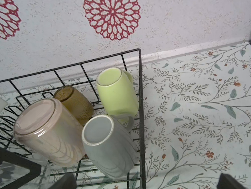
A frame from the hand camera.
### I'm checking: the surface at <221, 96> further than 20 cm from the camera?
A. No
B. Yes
B

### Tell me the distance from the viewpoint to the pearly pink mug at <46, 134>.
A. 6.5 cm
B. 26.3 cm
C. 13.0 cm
B

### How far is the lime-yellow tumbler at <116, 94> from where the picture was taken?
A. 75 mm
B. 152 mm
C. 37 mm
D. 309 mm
D

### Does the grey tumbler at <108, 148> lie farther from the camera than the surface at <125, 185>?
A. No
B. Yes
A

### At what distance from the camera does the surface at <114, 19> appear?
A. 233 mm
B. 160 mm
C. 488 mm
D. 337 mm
C

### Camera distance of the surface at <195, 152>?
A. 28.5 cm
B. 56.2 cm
A

